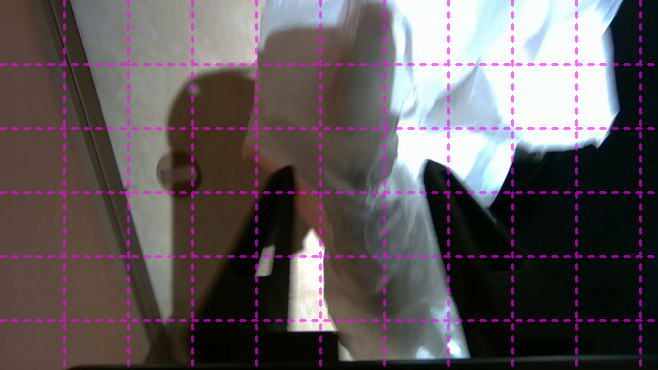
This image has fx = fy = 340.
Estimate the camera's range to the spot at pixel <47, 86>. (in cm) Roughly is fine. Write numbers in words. thirty-seven centimetres
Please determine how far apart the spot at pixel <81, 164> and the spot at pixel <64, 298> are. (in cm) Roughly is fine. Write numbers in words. fifteen centimetres
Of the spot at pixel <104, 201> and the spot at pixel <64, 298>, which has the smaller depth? the spot at pixel <64, 298>
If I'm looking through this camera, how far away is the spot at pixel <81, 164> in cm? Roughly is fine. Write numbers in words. forty centimetres
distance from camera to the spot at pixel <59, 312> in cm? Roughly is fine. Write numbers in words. thirty-six centimetres
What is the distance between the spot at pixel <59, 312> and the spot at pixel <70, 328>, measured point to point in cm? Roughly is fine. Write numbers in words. two centimetres
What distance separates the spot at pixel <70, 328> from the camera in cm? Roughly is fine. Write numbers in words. thirty-seven centimetres
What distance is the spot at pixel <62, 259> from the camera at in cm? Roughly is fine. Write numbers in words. thirty-seven centimetres
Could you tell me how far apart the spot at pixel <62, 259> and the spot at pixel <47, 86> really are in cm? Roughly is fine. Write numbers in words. nineteen centimetres
